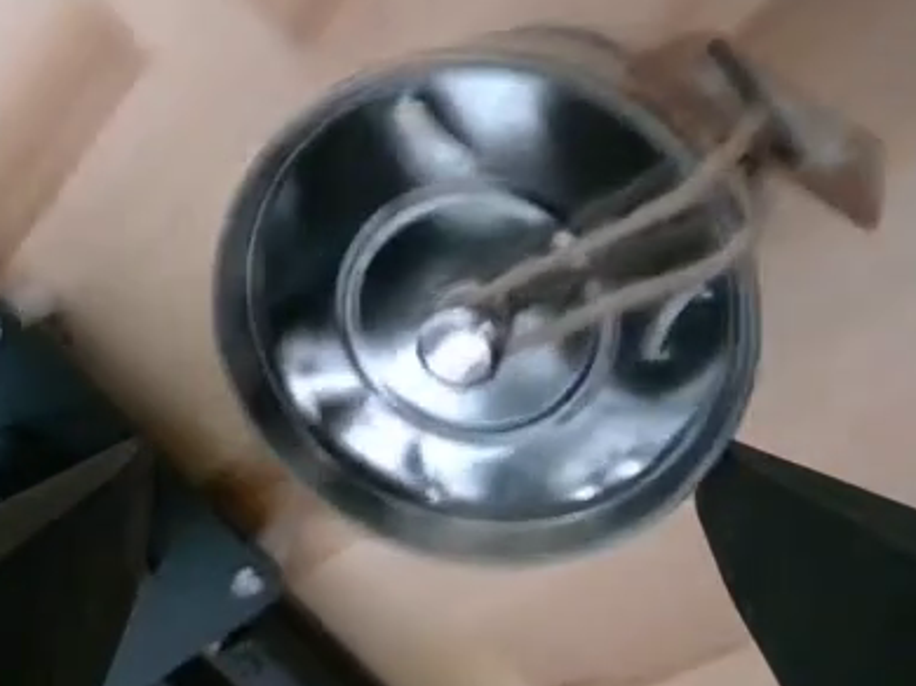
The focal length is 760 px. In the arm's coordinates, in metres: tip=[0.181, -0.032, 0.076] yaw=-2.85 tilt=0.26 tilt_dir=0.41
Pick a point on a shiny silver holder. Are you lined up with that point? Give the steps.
Shiny silver holder: pixel (489, 294)
Going straight down, the gripper lands at: (444, 454)
Offset right in the image ≈ 0.005 m
Offset up in the image ≈ 0.027 m
Image right, in the arm's axes = (cos(yaw), sin(yaw)) = (cos(-2.85), sin(-2.85)) = (-0.958, -0.287)
Image up, in the arm's axes = (-sin(yaw), cos(yaw)) = (0.287, -0.958)
Move = offset right · image right + offset up · image up = 0.005 · (-0.958, -0.287) + 0.027 · (0.287, -0.958) = (0.003, -0.027) m
Target = tip + move = (0.181, -0.032) + (0.003, -0.027) = (0.184, -0.059) m
Distance to move = √(0.003² + (-0.027)²) = 0.027 m
Lined up (within 0.02 m)? 0.027 ≥ 0.02, so no
